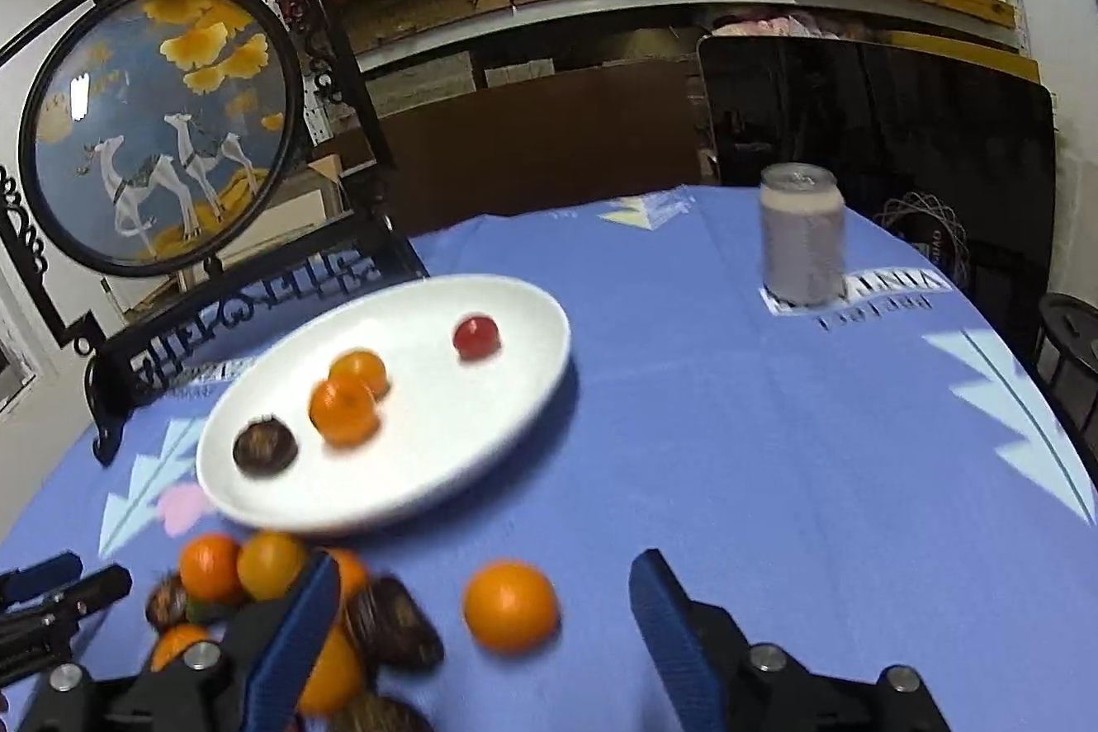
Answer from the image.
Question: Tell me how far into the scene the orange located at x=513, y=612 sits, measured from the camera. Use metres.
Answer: 0.171 m

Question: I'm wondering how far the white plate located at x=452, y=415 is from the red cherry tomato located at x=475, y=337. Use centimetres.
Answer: 6.0 cm

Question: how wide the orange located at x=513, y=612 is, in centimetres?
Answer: 3.4 cm

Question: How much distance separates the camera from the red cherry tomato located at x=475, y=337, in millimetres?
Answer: 330 mm

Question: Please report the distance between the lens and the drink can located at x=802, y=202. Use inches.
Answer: 10.1 in

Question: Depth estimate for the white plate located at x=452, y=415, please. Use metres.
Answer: 0.304 m

